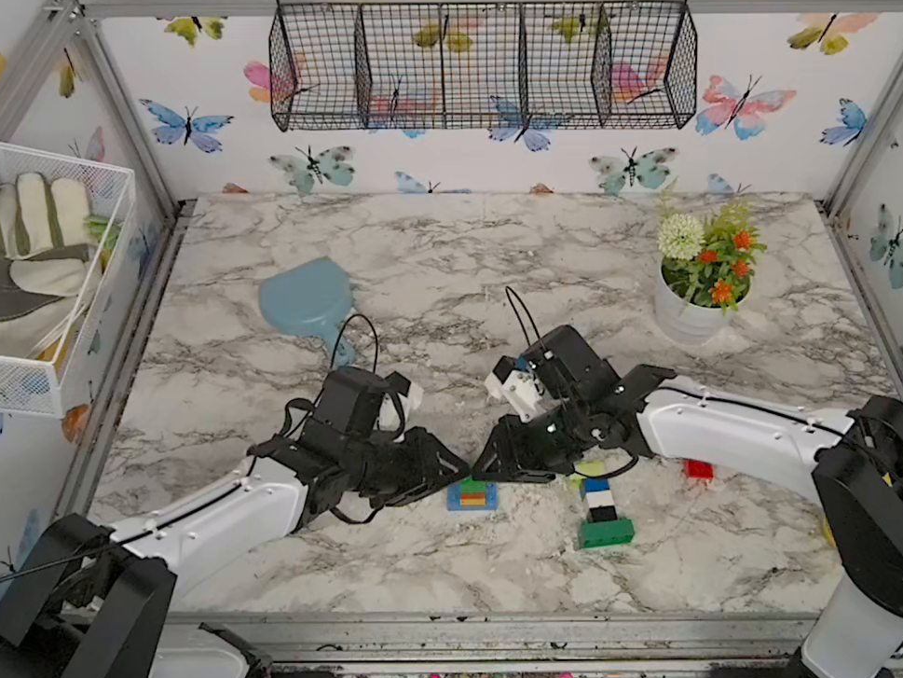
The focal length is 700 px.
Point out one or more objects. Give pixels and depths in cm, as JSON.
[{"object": "green long lego brick", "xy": [595, 532], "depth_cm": 85.8}, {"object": "work glove white grey", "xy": [28, 246], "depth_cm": 78.5}]
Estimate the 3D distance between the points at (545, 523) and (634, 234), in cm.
52.9
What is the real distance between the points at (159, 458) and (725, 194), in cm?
100.4
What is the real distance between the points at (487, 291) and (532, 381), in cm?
18.0
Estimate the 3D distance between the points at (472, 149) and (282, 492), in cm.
74.7
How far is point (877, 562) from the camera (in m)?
0.48
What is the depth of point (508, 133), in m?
1.17
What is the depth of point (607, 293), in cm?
111.7
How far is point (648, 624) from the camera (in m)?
0.83
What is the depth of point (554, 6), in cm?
94.6
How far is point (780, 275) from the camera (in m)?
1.14
